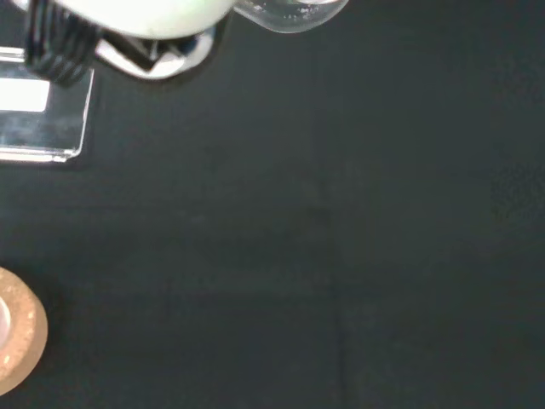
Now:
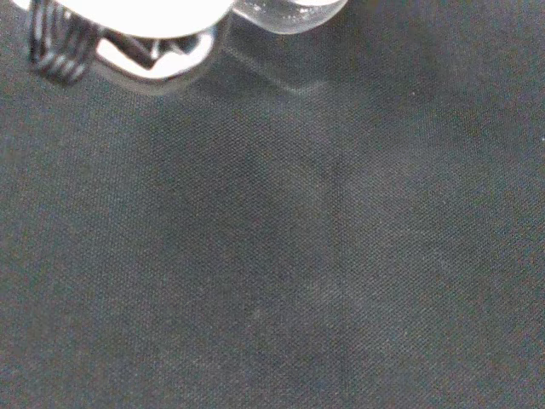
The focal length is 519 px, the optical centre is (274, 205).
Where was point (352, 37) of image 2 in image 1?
[330, 129]
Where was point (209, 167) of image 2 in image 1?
[285, 175]
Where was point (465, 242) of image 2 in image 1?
[375, 195]
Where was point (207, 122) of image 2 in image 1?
[283, 161]
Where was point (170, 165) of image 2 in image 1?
[272, 175]
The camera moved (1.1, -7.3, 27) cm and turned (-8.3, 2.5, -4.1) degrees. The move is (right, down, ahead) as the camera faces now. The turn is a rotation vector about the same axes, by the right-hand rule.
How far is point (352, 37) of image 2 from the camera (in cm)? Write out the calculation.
Match in image 1: (330, 129)
Lens distortion: small
With the camera's turn undone = (330, 129) rotated by (8.3, -2.5, 4.1) degrees = (317, 54)
Shift in x = 317 - 352 = -35 px
Pixels from centre = 317 - 274 = 43 px
Depth = (focal length * move right - pixels from centre * move ahead) / shift = (519 * 1.1 - 43 * 27) / (-35) = (570.9 - 1161) / (-35) = -590.1 / (-35) = 16.9 cm
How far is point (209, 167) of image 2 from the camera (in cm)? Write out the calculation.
Match in image 1: (285, 175)
Lens distortion: small
With the camera's turn undone = (285, 175) rotated by (8.3, -2.5, 4.1) degrees = (267, 99)
Shift in y = 99 - 167 = -68 px
Pixels from centre = 99 - 205 = -106 px
Depth = (focal length * move down - pixels from centre * move ahead) / shift = (519 * (-7.3) - (-106) * 27) / (-68) = (-3788.7 - (-2862)) / (-68) = -926.7 / (-68) = 13.6 cm
